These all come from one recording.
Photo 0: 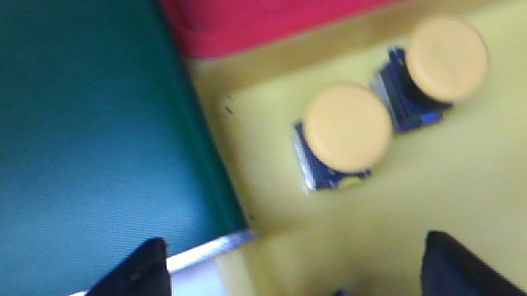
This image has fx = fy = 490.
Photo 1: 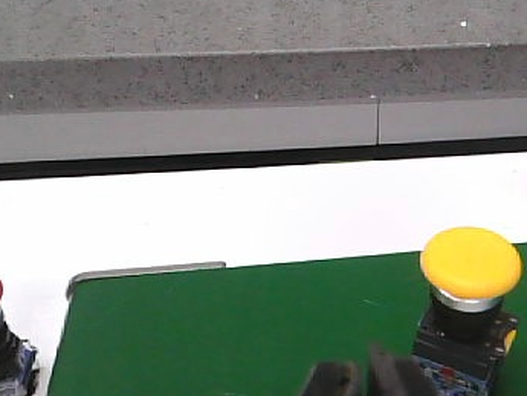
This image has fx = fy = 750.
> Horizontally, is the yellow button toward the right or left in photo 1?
Right.
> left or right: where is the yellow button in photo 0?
Right.
